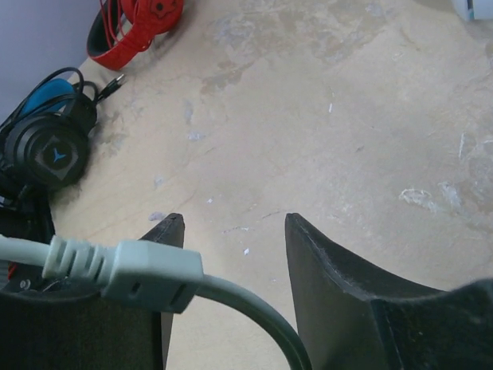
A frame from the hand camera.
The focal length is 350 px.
If the gripper shifted slightly left, as seen from its camera, would its distance to the small black headphones at [30, 159] become smaller or larger? Smaller
If I put my fingers on the left side of the small black headphones at [30, 159], from the camera's view, are they between the small black headphones at [30, 159] and the red headphones at [150, 5]? No
Rotating the picture 90 degrees counterclockwise, which would sit farther right, the small black headphones at [30, 159] or the red headphones at [150, 5]? The small black headphones
